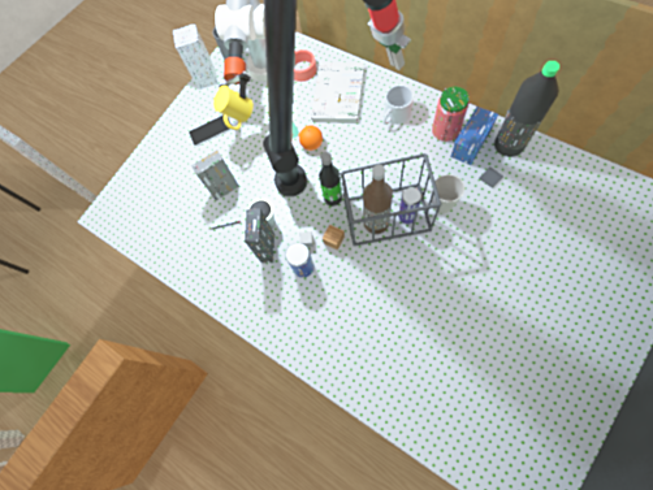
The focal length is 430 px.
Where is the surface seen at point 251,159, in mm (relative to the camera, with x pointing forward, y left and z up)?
(1397, 245, 279)

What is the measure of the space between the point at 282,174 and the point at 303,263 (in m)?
0.285

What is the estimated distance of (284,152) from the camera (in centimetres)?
114.3

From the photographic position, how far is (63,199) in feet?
7.858

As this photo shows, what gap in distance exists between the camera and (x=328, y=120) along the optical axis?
1.405 meters

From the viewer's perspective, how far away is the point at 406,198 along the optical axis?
1151mm

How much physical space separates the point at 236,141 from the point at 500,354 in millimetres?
1022

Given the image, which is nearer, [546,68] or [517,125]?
[546,68]

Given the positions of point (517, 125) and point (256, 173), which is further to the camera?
point (256, 173)

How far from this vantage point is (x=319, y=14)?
73.81 inches

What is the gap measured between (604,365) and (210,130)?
4.336ft

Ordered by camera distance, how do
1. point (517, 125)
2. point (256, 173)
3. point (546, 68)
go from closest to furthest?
point (546, 68)
point (517, 125)
point (256, 173)

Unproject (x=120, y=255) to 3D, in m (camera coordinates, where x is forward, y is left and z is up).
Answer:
(2.236, 1.113, -0.055)

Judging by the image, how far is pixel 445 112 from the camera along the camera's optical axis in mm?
1230

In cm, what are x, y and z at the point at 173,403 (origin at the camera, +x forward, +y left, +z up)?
(178.8, 66.6, -69.1)

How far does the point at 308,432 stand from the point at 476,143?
135.4 centimetres

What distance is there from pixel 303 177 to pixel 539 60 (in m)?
0.876

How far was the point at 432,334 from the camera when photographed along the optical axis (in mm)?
1154

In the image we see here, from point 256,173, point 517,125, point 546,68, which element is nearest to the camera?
point 546,68

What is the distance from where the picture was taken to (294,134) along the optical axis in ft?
4.632

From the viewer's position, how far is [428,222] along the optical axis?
1.252m

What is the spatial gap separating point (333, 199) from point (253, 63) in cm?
60.1
